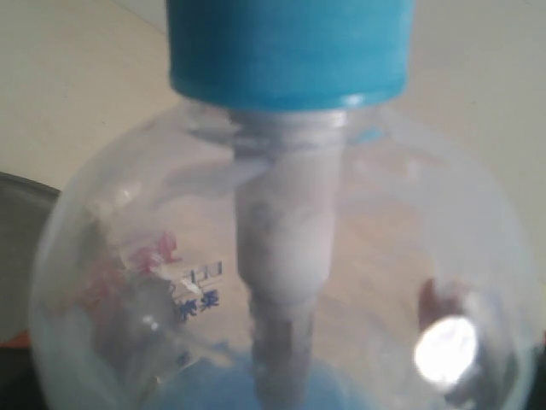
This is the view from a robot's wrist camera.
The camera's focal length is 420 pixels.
<question>distance camera point (106, 101)</question>
<answer>15.2 in</answer>
<question>Give an estimate of the distance between point (470, 125) and point (59, 22).</question>
<answer>17.7 in</answer>
<question>How far is point (470, 125) from where the picture was taken?</question>
<answer>16.6 in</answer>
<question>Would you say point (526, 70) is behind point (59, 22), depth-wise, from the camera's view? Answer yes or no.</question>
<answer>no</answer>
<question>How far is point (495, 79) from where the picture was taken?</question>
<answer>15.5 in</answer>
<question>How far does point (498, 43) lie from the point of view of this shot?</question>
<answer>15.1 in</answer>
<question>Depth of point (36, 31) from the viewer?</question>
<answer>17.1 in</answer>
